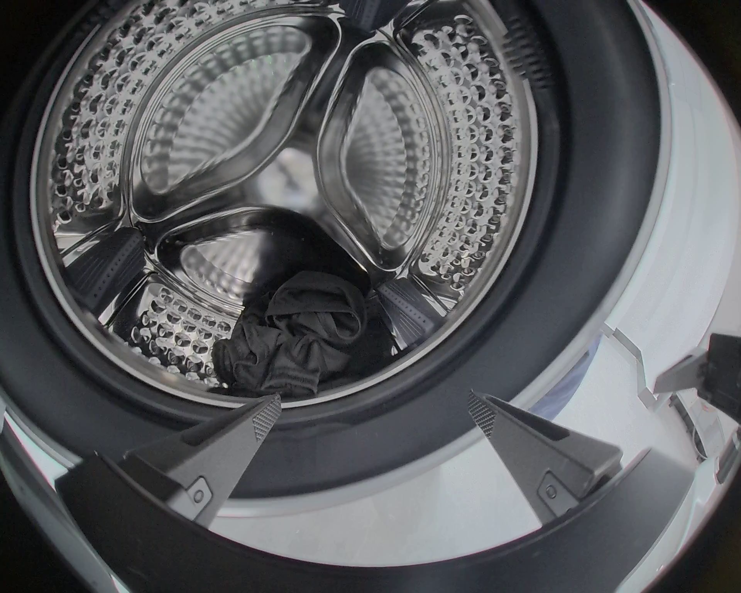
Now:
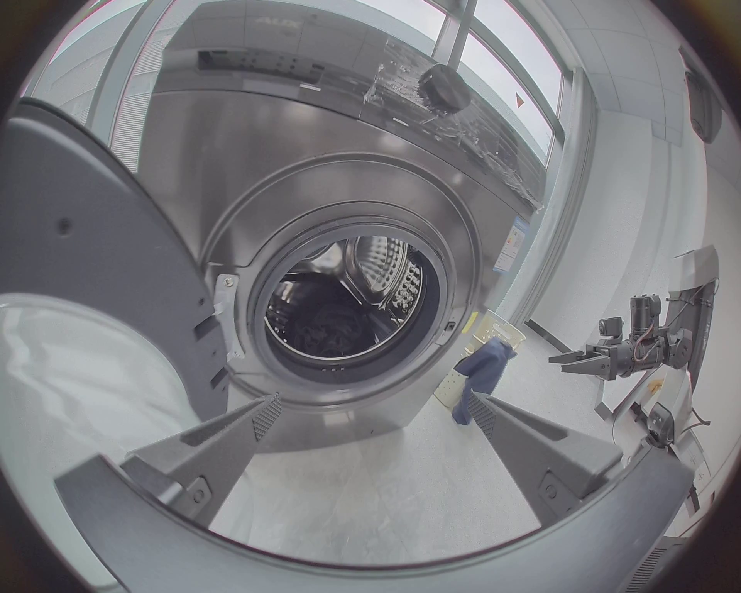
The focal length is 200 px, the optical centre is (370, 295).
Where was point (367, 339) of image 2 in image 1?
[376, 347]
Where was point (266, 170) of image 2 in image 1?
out of view
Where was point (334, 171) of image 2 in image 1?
out of view
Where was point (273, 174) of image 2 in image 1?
out of view
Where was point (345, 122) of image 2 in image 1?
out of view
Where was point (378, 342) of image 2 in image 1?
[401, 350]
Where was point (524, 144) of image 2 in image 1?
out of view
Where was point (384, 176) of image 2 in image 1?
out of view
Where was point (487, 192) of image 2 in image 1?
out of view
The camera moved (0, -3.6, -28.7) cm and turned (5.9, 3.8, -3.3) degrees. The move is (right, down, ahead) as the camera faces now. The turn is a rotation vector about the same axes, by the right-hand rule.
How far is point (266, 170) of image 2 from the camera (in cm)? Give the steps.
Same point in image 1: out of view, so can't triangulate
Depth ~ 15.4 cm
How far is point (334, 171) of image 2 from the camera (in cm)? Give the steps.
Same point in image 1: out of view, so can't triangulate
Depth ~ 18.0 cm
